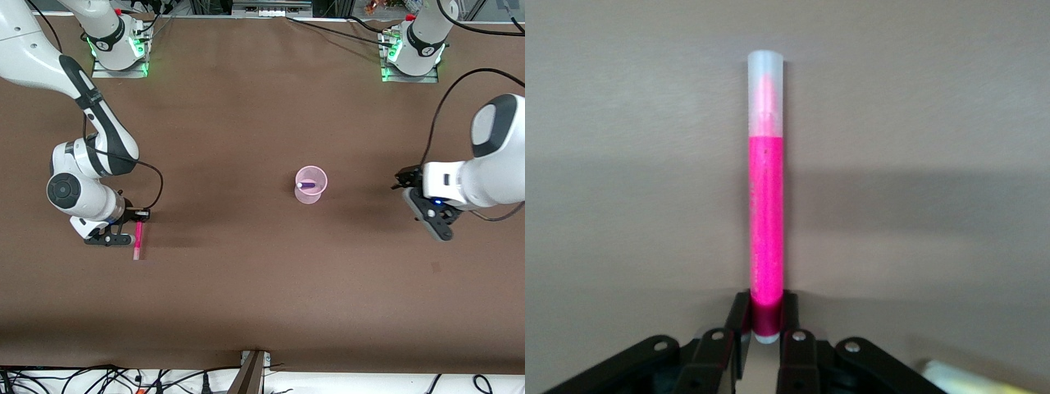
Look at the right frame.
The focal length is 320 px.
- Which sits further from the lens, the magenta pen at (766, 205) or the surface at (637, 359)?
- I think the magenta pen at (766, 205).
- What depth does the camera see the surface at (994, 242) at in metres?
- Roughly 0.152 meters.
- Can you measure the surface at (637, 359) to the magenta pen at (766, 205) in metres?
- About 0.072 meters, straight-line.
- depth from camera for the surface at (709, 124)
In metres, please.
- That's 0.150 meters.
- What's the distance from my viewpoint to the surface at (921, 198) in metres?
- Somewhere near 0.150 meters.
